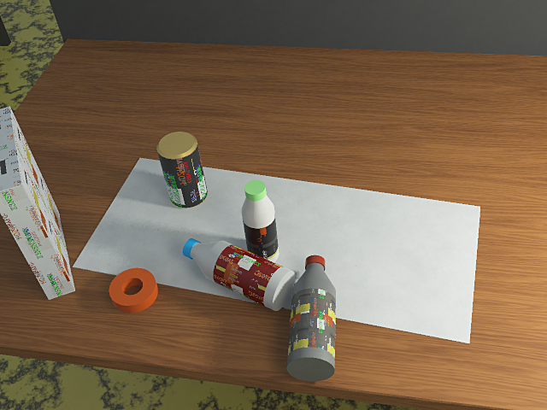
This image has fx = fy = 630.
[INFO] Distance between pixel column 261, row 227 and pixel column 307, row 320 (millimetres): 159
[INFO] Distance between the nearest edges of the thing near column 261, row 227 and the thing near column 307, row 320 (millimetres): 54
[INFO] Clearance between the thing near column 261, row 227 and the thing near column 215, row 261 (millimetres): 8
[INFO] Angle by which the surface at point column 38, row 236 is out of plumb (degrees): 0
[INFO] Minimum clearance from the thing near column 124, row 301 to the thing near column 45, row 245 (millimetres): 62
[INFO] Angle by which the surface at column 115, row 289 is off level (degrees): 0
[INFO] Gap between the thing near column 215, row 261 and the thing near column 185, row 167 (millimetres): 101
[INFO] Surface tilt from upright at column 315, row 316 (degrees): 80
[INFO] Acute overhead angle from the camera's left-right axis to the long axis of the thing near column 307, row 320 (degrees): 85
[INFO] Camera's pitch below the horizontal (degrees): 46
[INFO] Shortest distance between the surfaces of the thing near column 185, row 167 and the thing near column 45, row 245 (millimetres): 187
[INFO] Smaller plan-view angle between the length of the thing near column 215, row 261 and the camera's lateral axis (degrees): 32
